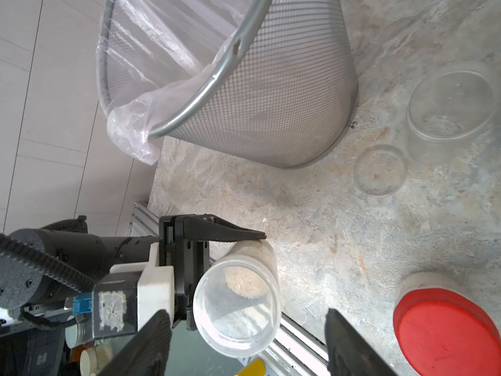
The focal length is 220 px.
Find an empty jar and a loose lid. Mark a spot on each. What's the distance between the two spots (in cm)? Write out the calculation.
Empty jar: at (449, 103), depth ~ 20.5 cm
Loose lid: at (379, 170), depth ~ 33.0 cm
Difference in the image plane ~ 4.8 cm
Depth difference = 33.0 - 20.5 = 12.5 cm
Straight-line distance = sqrt(difference in the image plane**2 + depth difference**2) = sqrt(4.8**2 + 12.5**2) = 13.4 cm
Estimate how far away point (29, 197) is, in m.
0.56
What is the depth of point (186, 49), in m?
0.31
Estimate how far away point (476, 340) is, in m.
0.17
